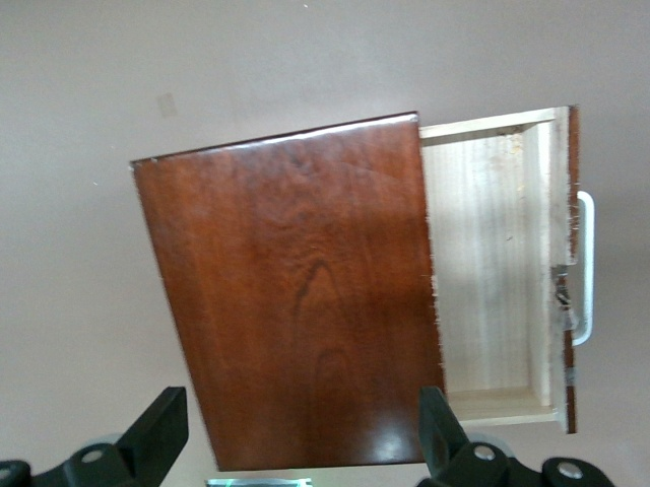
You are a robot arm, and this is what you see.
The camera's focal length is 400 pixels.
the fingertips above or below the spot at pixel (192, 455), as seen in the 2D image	above
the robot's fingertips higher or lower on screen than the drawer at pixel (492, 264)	lower
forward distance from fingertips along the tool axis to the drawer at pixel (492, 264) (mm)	266
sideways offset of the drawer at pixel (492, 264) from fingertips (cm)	18.8 right
